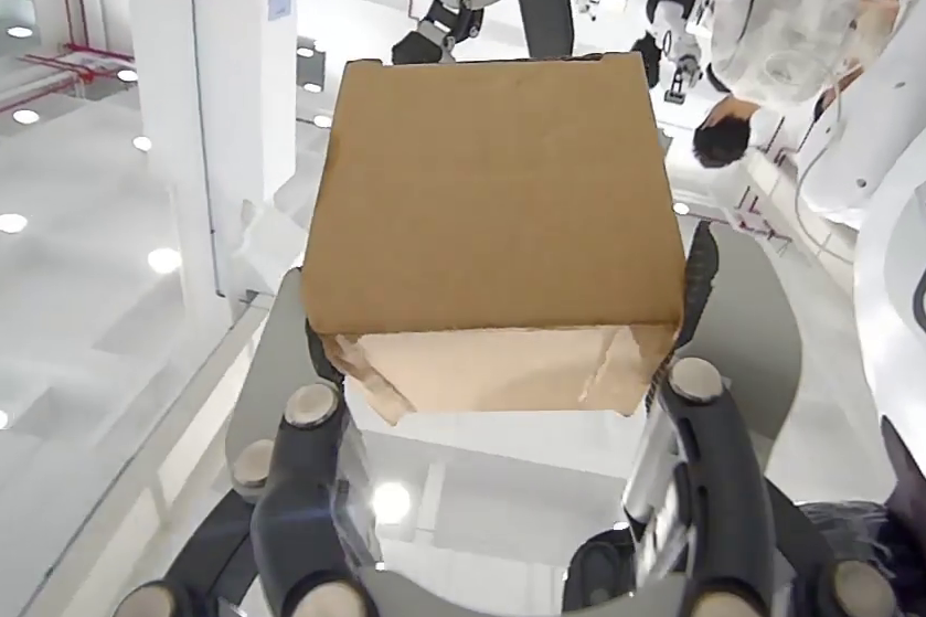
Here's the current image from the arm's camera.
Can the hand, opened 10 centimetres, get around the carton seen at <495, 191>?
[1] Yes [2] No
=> [1]
